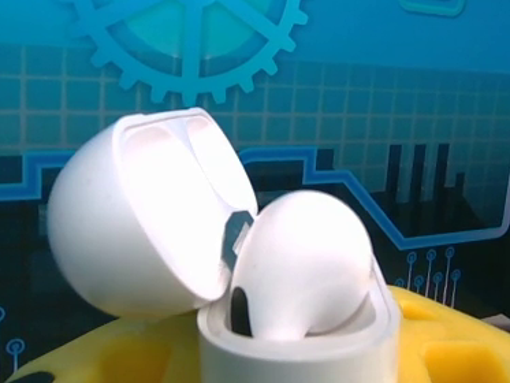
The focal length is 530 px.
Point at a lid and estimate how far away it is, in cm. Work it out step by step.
Pixel: (146, 219)
Endpoints: (107, 128), (197, 308)
Span in the image = √((197 − 107)² + (308 − 128)²) = 201 px
Physical span ≈ 2.3 cm
Distance = focal length × physical span ÷ span in the image = 530 × 2.3 ÷ 201 = 6.1 cm
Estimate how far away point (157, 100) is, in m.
0.587
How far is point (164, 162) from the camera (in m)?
0.067
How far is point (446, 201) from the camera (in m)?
0.796
